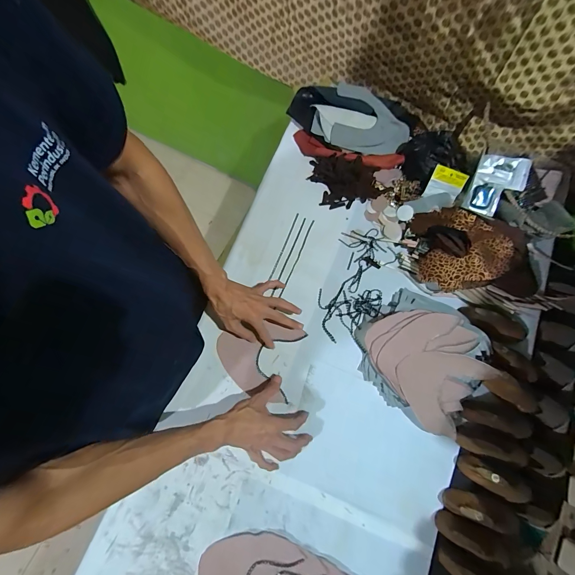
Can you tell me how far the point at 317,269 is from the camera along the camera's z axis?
659mm

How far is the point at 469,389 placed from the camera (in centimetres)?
57.0

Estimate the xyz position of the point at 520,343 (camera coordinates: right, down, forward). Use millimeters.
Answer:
(492, 118, 621)

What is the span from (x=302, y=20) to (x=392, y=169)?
40.7cm

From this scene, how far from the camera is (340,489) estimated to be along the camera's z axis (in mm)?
557

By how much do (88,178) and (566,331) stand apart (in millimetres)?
939

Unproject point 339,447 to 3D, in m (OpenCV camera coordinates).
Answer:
(0.103, 0.314, 0.578)

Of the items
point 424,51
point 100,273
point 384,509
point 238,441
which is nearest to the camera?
point 100,273

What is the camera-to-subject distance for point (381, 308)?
2.076ft

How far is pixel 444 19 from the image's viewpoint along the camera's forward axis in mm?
550

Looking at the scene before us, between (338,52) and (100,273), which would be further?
(338,52)

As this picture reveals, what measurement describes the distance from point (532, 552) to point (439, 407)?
0.454 metres

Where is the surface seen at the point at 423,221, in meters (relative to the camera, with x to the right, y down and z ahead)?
(0.297, -0.143, 0.641)

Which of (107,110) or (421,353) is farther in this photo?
(421,353)

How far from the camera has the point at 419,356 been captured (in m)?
0.574

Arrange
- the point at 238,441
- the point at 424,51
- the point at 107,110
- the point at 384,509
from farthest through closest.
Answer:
1. the point at 424,51
2. the point at 384,509
3. the point at 238,441
4. the point at 107,110

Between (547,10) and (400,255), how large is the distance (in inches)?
17.96

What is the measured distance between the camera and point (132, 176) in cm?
36.8

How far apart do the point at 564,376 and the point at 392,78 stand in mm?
796

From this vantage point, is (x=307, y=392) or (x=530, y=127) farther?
(x=530, y=127)

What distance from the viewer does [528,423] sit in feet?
1.886

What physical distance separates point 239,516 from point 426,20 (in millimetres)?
998

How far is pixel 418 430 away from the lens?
57.9 centimetres
